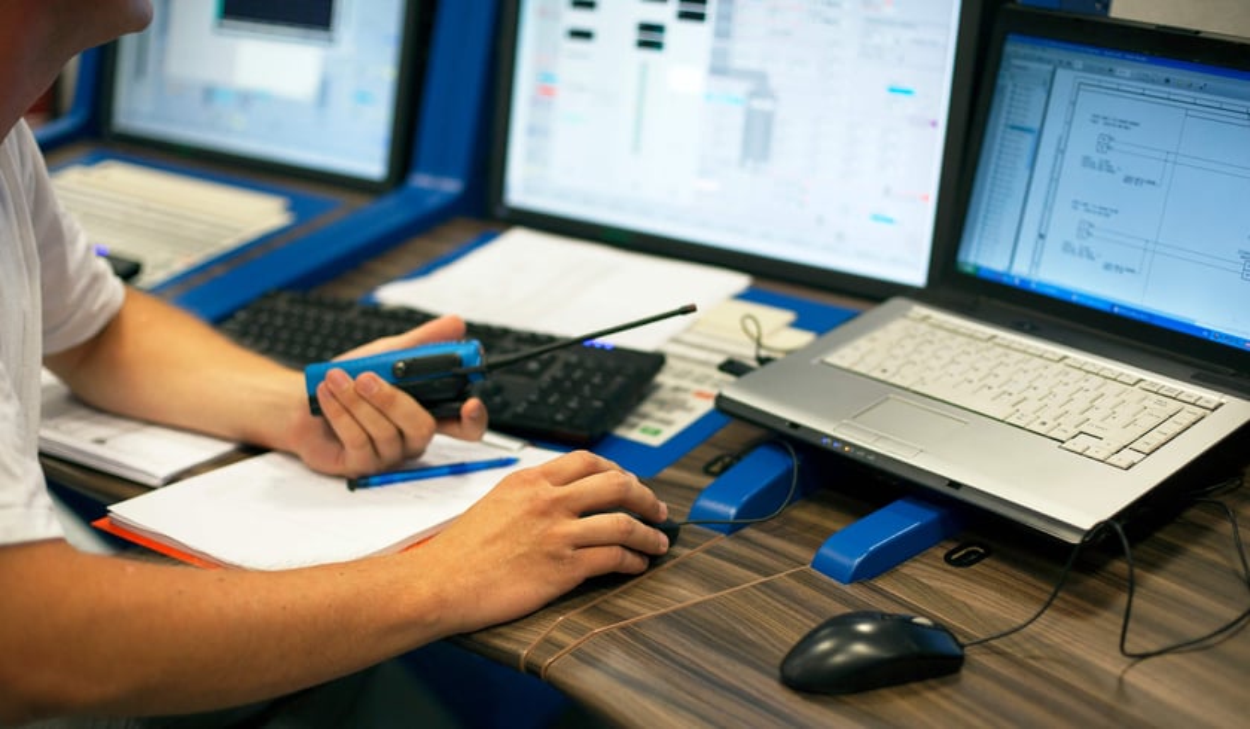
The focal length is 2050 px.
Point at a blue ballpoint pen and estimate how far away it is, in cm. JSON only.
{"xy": [429, 472], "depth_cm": 163.2}
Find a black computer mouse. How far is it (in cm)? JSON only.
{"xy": [869, 653], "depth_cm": 135.3}
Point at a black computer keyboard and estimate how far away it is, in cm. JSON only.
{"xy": [508, 394], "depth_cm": 173.5}
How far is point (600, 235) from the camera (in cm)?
213.9
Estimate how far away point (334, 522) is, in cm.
156.3
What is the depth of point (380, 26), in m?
2.305
